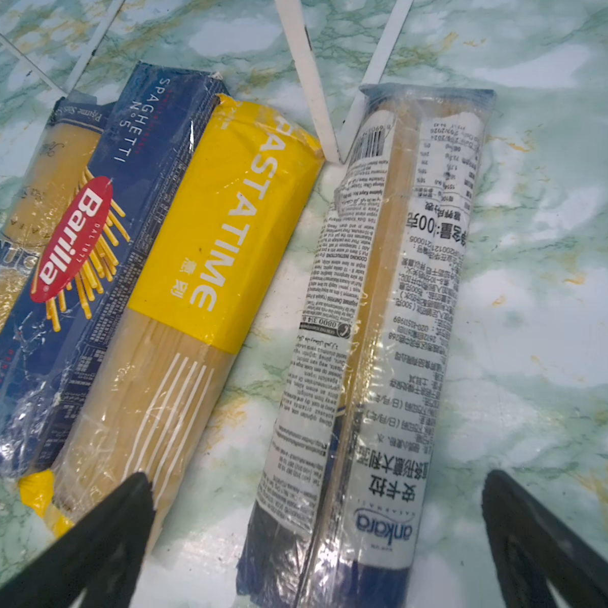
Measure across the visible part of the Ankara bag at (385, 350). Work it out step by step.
True size ≈ 7.2 cm
Edge pixels: (297, 331), (446, 364)
Size in the image = √((446 − 297)² + (364 − 331)²) = 153 px
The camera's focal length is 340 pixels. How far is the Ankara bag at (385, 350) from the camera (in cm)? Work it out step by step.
Depth = focal length × true size ÷ size in the image = 340 × 7.2 ÷ 153 = 16.0 cm
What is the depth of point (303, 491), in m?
0.155
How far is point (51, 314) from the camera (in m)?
0.203
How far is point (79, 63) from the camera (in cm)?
33.1
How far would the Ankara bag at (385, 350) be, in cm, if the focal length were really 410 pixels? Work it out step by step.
Depth = focal length × true size ÷ size in the image = 410 × 7.2 ÷ 153 = 19.3 cm
